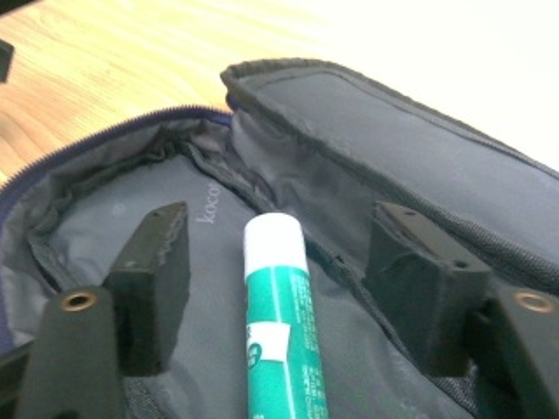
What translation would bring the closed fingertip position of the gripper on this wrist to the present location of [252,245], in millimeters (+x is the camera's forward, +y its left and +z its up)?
(41, 10, -8)

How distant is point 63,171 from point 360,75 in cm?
18.5

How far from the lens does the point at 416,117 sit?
217mm

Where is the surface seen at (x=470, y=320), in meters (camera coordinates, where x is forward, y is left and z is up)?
(0.071, -0.034, -0.020)

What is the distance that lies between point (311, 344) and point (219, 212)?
84 mm

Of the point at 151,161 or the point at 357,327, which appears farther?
the point at 151,161

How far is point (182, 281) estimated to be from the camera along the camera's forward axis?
90 millimetres

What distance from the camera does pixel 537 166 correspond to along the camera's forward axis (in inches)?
7.83

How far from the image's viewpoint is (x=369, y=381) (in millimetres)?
140

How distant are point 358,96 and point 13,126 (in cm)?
23.1

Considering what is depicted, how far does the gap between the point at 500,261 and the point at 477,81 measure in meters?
0.187

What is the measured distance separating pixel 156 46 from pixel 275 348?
0.914ft

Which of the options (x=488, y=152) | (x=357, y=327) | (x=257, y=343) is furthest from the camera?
(x=488, y=152)

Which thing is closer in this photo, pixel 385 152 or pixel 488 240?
pixel 488 240

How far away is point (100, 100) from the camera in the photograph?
0.864ft

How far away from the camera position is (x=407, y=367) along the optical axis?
14.4 cm

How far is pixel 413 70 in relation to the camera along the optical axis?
27.9 centimetres

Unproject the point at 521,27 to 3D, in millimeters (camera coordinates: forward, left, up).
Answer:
(314, -189, 144)

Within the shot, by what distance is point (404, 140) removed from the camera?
0.189 metres

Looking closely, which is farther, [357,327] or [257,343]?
[357,327]

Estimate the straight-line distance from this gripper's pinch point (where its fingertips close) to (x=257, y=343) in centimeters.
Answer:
4.2

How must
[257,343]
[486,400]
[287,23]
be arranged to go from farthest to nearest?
1. [287,23]
2. [257,343]
3. [486,400]

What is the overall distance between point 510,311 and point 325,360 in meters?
0.093

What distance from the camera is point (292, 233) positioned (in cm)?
15.7

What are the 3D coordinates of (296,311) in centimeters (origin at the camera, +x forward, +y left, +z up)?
(13.4, -0.5, -3.6)

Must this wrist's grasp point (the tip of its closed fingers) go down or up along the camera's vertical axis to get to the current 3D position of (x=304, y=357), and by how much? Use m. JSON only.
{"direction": "down", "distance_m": 0.042}

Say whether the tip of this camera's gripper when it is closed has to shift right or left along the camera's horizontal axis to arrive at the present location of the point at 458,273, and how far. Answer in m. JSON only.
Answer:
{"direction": "right", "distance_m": 0.032}
